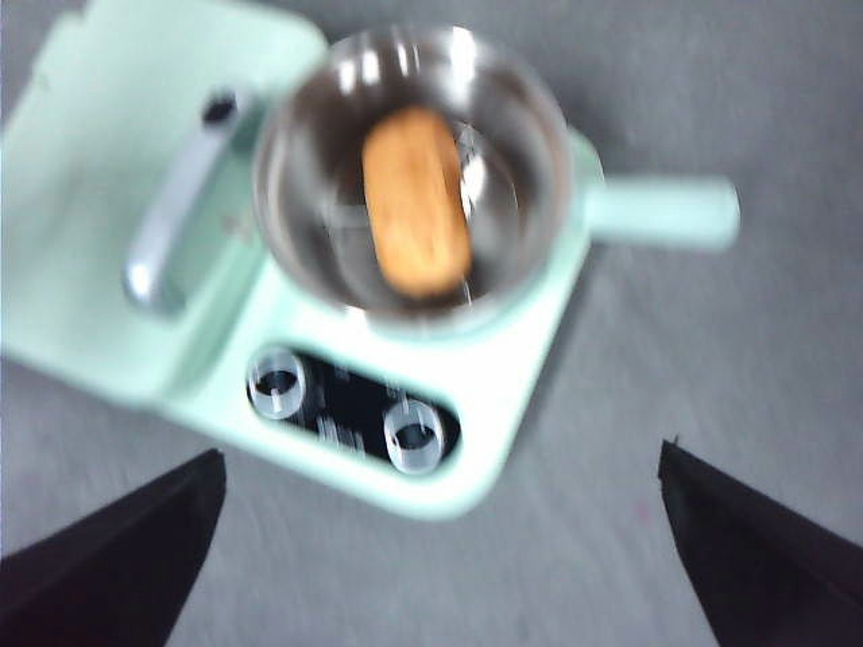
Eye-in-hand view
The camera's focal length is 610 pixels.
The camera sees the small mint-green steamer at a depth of 14in.
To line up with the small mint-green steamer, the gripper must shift right.
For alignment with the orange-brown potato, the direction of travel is left.
